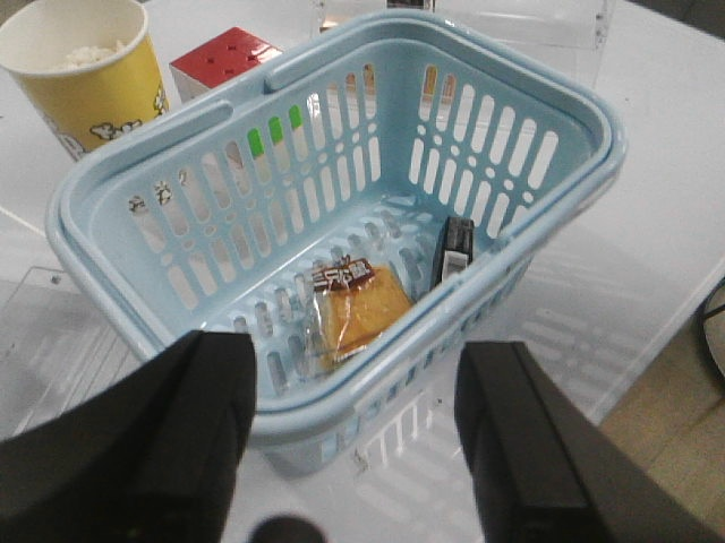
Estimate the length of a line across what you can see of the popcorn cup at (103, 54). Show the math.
Real size ≈ 10.5 cm
Opposite edges: (27, 95), (147, 32)
Size in the image = √((147 − 27)² + (95 − 32)²) = 136 px
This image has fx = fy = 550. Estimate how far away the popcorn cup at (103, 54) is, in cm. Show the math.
Depth = focal length × real size / size in the image = 550 × 10.5 / 136 = 42.5 cm
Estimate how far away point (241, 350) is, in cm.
10.8
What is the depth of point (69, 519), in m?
0.06
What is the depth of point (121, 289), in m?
0.28
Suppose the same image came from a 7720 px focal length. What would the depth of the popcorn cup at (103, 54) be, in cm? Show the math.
Depth = focal length × real size / size in the image = 7720 × 10.5 / 136 = 596.0 cm
